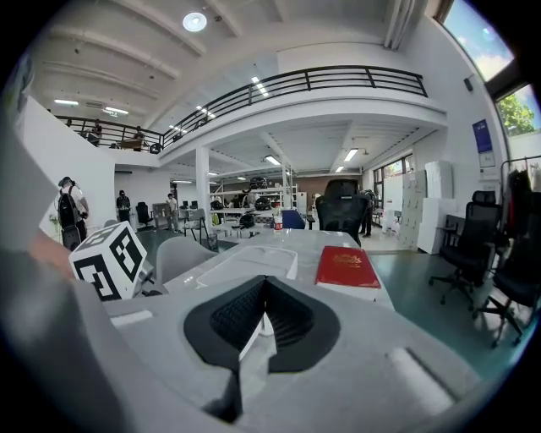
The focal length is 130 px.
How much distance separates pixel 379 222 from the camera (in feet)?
13.141

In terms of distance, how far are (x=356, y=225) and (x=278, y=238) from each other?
2.747 feet

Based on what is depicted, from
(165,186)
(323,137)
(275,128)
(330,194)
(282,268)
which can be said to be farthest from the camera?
(165,186)

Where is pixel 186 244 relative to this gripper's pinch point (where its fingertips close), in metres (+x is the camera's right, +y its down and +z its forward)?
(-0.487, 0.134, 0.582)

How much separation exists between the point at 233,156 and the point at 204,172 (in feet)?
6.025

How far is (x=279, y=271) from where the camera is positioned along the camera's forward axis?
0.313 m

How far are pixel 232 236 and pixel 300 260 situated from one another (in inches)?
131.03

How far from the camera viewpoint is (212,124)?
2.361m

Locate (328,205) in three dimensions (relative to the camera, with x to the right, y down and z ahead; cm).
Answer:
(54.4, -7.2, 109.1)

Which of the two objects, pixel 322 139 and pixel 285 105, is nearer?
pixel 285 105

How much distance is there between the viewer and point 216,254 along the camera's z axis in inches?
31.42

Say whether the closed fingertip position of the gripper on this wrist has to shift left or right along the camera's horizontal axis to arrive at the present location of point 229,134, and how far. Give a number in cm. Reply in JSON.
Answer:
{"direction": "left", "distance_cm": 79.0}

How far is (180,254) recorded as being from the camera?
0.628 m

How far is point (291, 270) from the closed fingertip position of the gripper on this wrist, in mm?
253

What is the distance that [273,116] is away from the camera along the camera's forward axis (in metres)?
1.963

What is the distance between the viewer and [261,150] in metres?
3.896

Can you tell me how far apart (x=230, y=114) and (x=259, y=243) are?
2.698 meters

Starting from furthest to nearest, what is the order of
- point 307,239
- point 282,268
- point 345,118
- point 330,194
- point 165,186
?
point 165,186
point 345,118
point 330,194
point 307,239
point 282,268

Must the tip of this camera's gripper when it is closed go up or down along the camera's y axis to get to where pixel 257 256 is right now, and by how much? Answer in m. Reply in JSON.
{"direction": "down", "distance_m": 0.087}

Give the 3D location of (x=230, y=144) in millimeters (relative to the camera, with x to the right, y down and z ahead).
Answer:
(-1070, -1982, 3303)

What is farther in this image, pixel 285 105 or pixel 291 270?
pixel 285 105

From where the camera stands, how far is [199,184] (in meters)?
2.866

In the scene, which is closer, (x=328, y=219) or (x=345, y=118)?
(x=328, y=219)

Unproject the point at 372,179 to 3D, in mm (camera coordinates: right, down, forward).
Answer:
(4018, -1320, 4052)

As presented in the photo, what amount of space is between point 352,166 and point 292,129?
3.314 meters

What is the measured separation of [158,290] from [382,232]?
5314 millimetres

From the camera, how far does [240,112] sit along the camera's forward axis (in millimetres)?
2078
